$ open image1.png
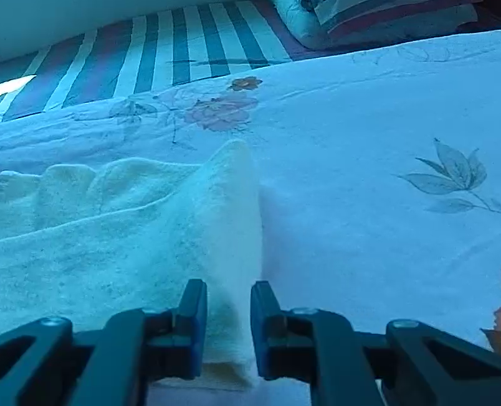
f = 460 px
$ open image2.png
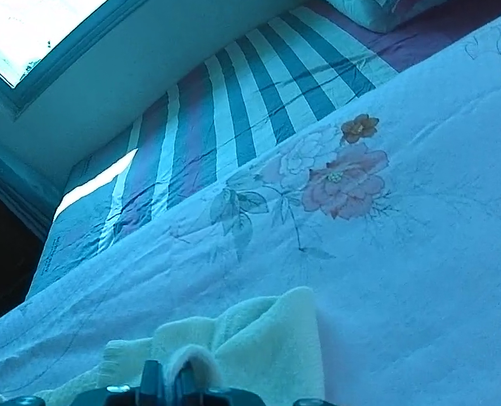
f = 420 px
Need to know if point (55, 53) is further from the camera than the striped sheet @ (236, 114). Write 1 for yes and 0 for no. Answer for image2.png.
1
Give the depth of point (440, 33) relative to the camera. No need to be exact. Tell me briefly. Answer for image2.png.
Judging by eye, point (440, 33) is 35 inches from the camera.
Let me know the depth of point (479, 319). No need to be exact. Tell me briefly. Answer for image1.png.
Point (479, 319) sits 7 inches from the camera.
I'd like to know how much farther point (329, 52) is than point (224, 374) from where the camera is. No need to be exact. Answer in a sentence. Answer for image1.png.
Relative to the camera, point (329, 52) is deeper than point (224, 374) by 41 inches.
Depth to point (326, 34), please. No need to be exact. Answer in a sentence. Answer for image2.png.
From where the picture was taken, point (326, 34) is about 49 inches away.
